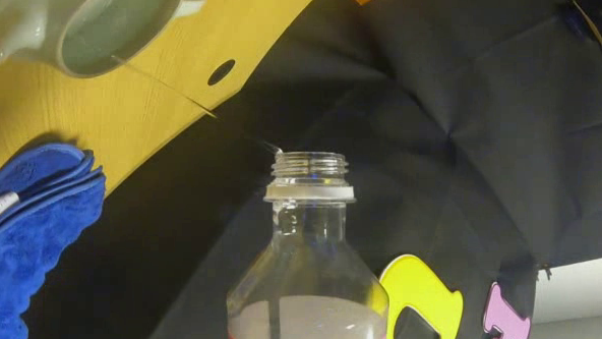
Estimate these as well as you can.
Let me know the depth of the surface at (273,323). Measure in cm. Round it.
Approximately 9 centimetres
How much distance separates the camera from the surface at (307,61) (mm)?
Approximately 619 millimetres
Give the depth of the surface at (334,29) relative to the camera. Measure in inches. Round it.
Approximately 25 inches
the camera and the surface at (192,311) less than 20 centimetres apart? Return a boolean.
False
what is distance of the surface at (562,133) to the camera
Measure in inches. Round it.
Approximately 23 inches
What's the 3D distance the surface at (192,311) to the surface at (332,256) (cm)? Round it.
Approximately 37 centimetres
